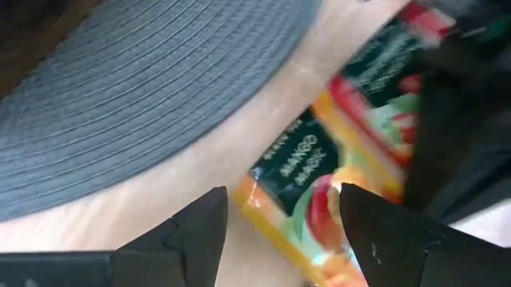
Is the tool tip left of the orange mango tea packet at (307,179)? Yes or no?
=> yes
